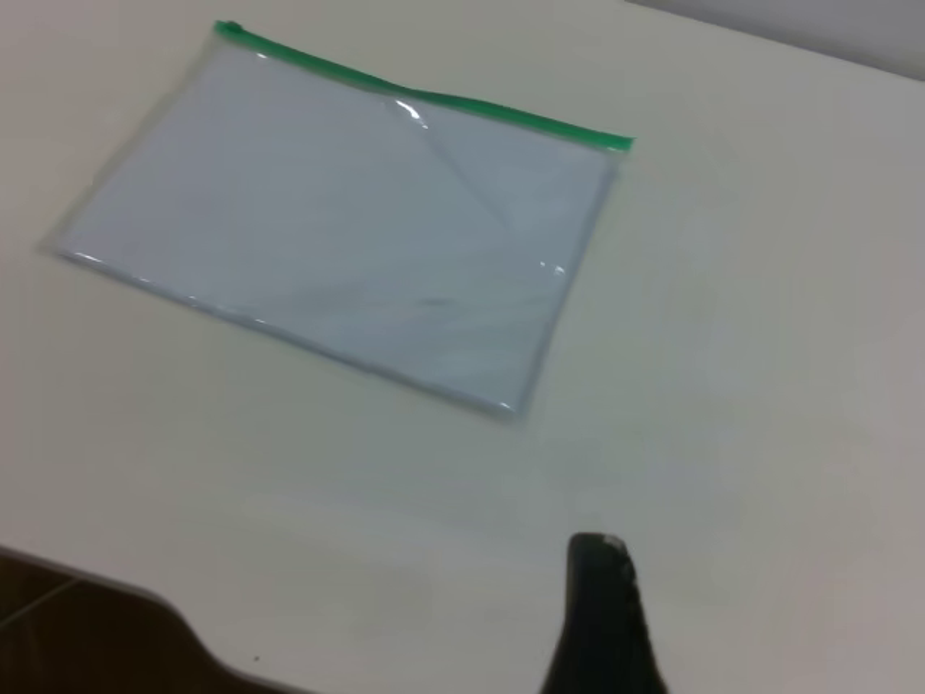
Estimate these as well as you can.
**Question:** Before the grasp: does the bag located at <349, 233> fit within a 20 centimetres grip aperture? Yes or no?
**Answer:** No.

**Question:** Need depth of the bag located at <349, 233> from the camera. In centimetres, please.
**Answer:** 58.0 centimetres.

